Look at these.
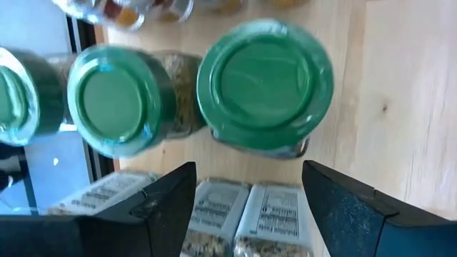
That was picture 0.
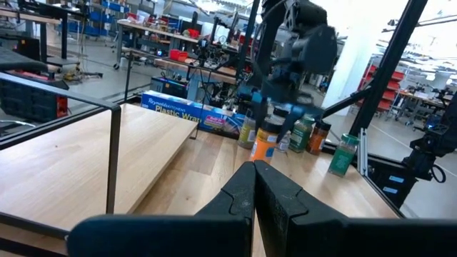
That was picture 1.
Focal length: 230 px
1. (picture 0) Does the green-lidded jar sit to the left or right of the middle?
Left
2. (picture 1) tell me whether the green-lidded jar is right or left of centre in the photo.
Right
